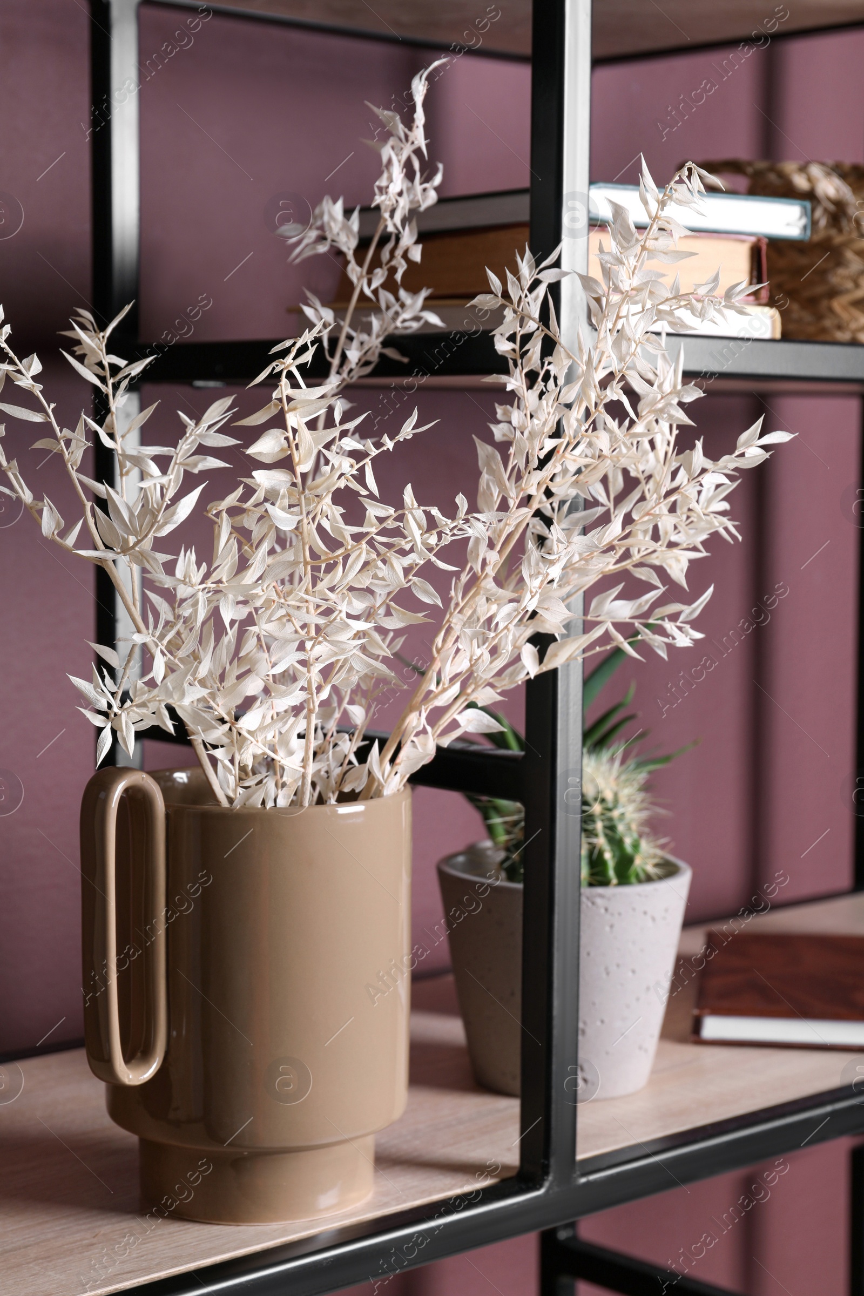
1. From the camera's viewpoint, is the vase handle closer in than the grey concrete pot at (604,972)?
yes
2. Work out how far the stack of book at (508,231) is from the beige ceramic vase at (245,992).
The vector from the stack of book at (508,231) to the beige ceramic vase at (245,992) has a length of 42.5 centimeters.
3. what is distance between the vase handle at (106,922) and the grey concrete pot at (604,972)
Going straight from the vase handle at (106,922) to the grey concrete pot at (604,972) covers 31.7 centimeters.
4. How far is the stack of book at (508,231) from where the picture was taken?
From where the picture was taken, the stack of book at (508,231) is about 116.5 centimeters away.
5. Depth-wise, which is further back, the beige ceramic vase or the surface at (2,771)?
Of the beige ceramic vase and the surface at (2,771), the camera is farther from the surface at (2,771).
6. Guess how far the surface at (634,1066) is from the lens.
Seen from the camera, the surface at (634,1066) lies at a depth of 122.6 centimeters.
7. Camera-to-surface at (319,75) range?
The surface at (319,75) appears at a camera distance of 142.9 centimeters.
8. how far apart the surface at (319,75) and the surface at (634,1066)
As the crow flies, the surface at (319,75) to the surface at (634,1066) is 66.7 centimeters.
